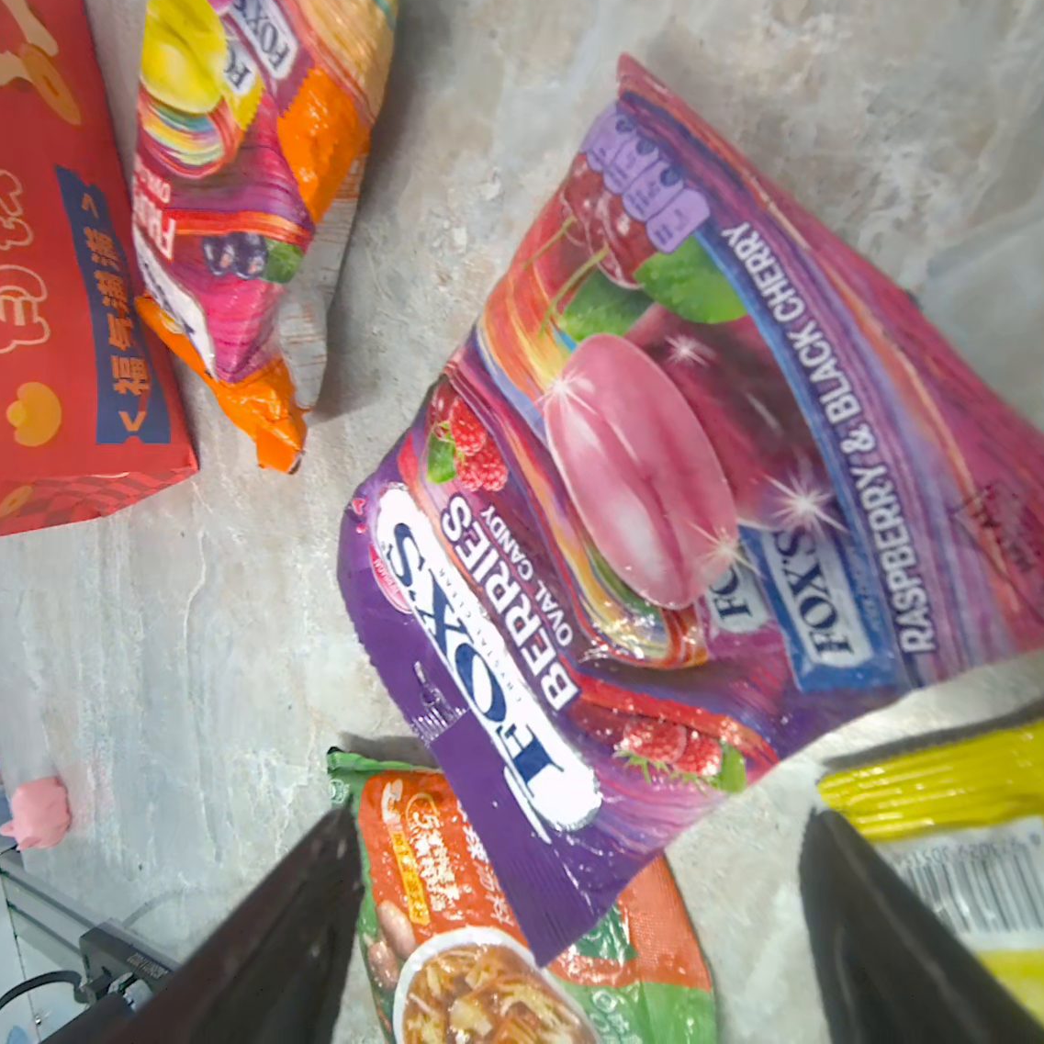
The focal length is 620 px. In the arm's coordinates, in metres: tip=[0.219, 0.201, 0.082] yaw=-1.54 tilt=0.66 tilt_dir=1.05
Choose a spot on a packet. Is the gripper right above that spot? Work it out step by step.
Packet: pixel (706, 518)
Where the gripper would land: (662, 751)
Offset right in the picture ≈ 0.009 m
Offset up in the picture ≈ 0.044 m
Picture right, in the arm's axes = (cos(yaw), sin(yaw)) = (cos(-1.54), sin(-1.54)) = (0.031, -1.000)
Picture up, in the arm's axes = (-sin(yaw), cos(yaw)) = (1.000, 0.031)
Move = offset right × picture right + offset up × picture up = 0.009 × (0.031, -1.000) + 0.044 × (1.000, 0.031) = (0.044, -0.008) m
Goal = tip + move = (0.219, 0.201) + (0.044, -0.008) = (0.263, 0.193) m
Length of the move = √(0.044² + (-0.008)²) = 0.045 m
Lined up (within 0.02 m)? 0.045 ≥ 0.02, so no
